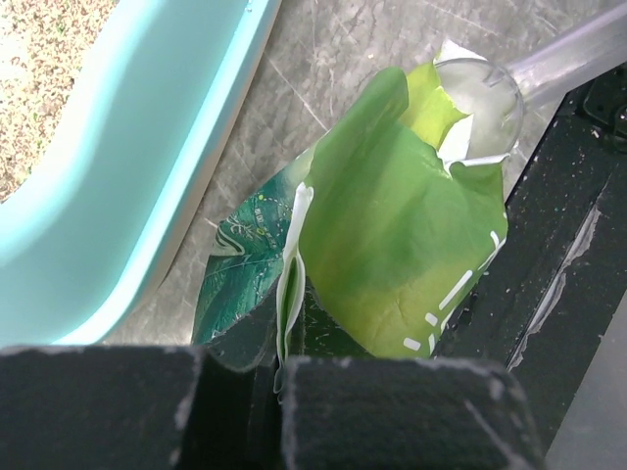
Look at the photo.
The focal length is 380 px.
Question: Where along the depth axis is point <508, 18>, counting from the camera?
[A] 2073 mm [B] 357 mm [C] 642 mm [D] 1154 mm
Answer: [B] 357 mm

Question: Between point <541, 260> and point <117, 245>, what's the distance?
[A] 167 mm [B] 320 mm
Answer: [B] 320 mm

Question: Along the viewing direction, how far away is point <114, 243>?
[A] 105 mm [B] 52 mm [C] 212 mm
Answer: [C] 212 mm

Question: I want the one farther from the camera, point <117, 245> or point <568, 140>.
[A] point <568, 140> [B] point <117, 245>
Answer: [A] point <568, 140>

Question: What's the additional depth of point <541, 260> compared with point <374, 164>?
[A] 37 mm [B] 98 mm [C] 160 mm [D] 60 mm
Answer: [C] 160 mm

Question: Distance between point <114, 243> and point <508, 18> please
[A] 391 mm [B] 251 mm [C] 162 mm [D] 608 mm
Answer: [A] 391 mm

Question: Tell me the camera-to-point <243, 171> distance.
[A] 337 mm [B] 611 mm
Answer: [A] 337 mm

